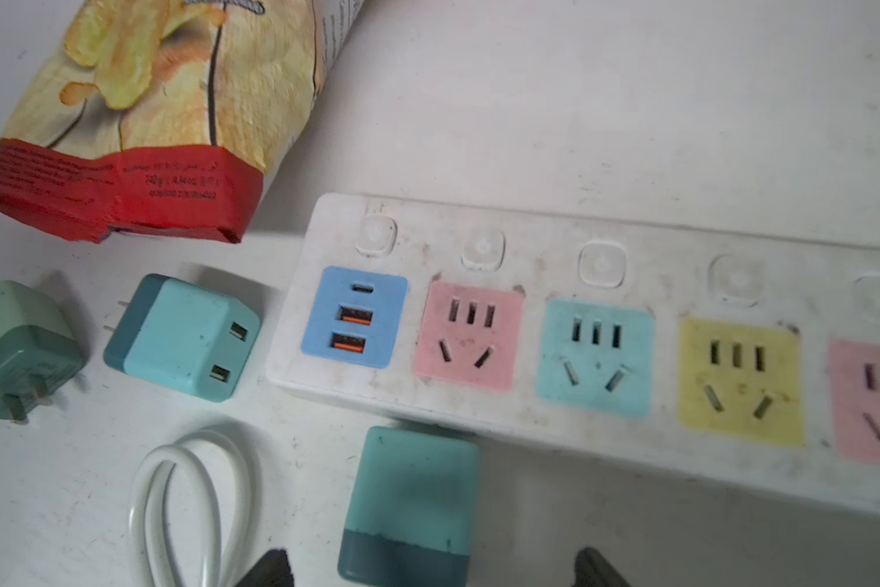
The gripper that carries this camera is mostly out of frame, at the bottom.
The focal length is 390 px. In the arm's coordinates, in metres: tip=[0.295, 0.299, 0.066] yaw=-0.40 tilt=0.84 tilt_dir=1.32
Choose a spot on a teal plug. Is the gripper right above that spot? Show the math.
Teal plug: at (411, 503)
Spot straight below the gripper: (443, 553)
Gap right in the picture ≈ -0.010 m
Gap up in the picture ≈ 0.014 m
Picture right, in the arm's axes = (cos(yaw), sin(yaw)) = (cos(-0.40), sin(-0.40)) = (0.921, -0.389)
Picture up, in the arm's axes = (-sin(yaw), cos(yaw)) = (0.389, 0.921)
Move = gap right · picture right + gap up · picture up = -0.010 · (0.921, -0.389) + 0.014 · (0.389, 0.921) = (-0.004, 0.017) m
Goal = tip + move = (0.295, 0.299) + (-0.004, 0.017) = (0.291, 0.316) m
Length of the move = √((-0.004)² + 0.017²) = 0.017 m
Lined up (within 0.02 m)? 0.017 < 0.02, so yes
